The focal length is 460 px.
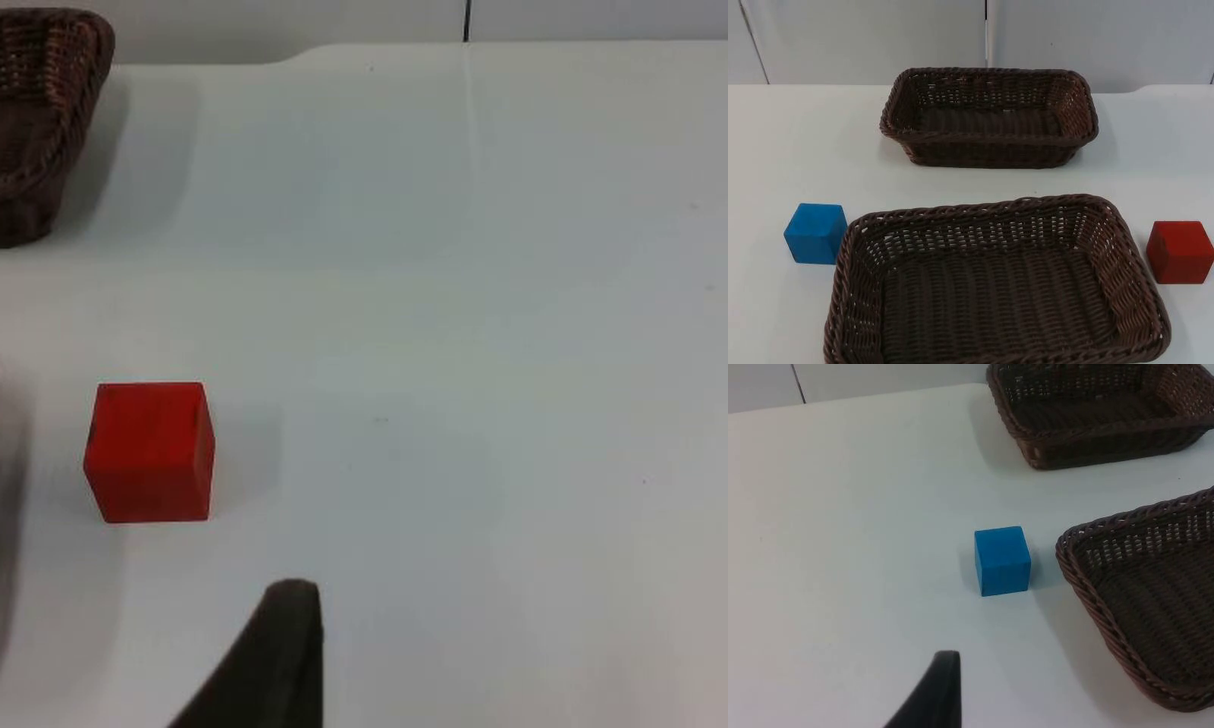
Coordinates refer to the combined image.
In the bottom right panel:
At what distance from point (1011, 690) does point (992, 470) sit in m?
0.305

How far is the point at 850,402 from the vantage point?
72.0 cm

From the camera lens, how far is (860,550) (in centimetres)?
52.3

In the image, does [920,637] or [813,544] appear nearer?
[920,637]

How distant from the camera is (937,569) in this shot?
50.5 cm

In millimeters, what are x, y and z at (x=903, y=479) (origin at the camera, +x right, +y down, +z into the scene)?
(-92, -97, 602)

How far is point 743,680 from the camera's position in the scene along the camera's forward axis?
424 mm

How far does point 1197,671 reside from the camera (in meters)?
0.412

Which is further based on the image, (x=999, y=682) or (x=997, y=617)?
(x=997, y=617)

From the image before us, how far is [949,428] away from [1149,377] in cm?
30.3

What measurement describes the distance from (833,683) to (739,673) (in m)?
0.087

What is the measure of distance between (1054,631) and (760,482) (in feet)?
1.365

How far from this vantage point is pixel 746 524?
1.811ft

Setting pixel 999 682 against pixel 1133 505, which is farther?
pixel 1133 505

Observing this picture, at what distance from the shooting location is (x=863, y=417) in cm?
69.3

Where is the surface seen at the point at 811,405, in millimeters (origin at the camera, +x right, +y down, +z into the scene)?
(-248, -228, 715)

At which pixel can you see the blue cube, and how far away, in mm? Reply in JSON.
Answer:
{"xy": [1001, 561], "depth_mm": 448}

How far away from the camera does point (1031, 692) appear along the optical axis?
413mm
